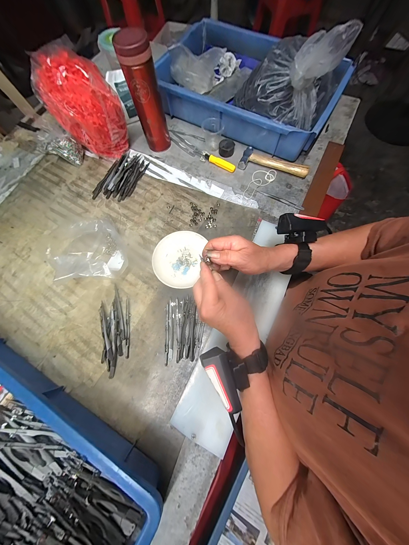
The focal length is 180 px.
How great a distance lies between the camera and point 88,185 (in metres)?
0.444

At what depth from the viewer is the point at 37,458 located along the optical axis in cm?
23.7

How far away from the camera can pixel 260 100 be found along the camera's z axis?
37.5 centimetres

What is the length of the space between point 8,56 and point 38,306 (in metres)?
2.399

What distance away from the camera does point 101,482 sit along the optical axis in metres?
0.218

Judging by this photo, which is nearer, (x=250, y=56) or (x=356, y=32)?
(x=356, y=32)

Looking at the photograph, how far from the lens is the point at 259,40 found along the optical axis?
49.7cm

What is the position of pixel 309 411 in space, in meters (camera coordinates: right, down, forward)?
(0.102, 0.135, 0.178)

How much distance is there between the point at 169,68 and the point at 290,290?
25.09 inches

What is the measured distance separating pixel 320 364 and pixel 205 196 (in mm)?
378

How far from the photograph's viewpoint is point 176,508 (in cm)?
25.9

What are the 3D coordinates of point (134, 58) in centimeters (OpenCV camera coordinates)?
(-12.0, -36.8, 31.5)

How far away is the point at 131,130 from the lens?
1.668ft

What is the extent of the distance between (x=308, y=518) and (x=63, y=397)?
33.3 centimetres

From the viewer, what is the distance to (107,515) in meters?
0.220

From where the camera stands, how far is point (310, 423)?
0.174 metres

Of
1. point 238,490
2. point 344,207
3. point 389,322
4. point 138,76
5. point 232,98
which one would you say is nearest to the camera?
point 389,322

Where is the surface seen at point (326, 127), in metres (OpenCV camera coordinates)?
(0.317, -0.377, 0.478)

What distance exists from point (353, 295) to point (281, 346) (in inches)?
4.35

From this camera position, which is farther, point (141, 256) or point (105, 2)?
point (105, 2)

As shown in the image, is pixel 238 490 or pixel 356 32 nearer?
pixel 356 32

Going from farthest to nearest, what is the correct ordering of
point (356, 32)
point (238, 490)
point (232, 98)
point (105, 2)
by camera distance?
1. point (105, 2)
2. point (232, 98)
3. point (238, 490)
4. point (356, 32)

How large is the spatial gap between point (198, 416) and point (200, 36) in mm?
953
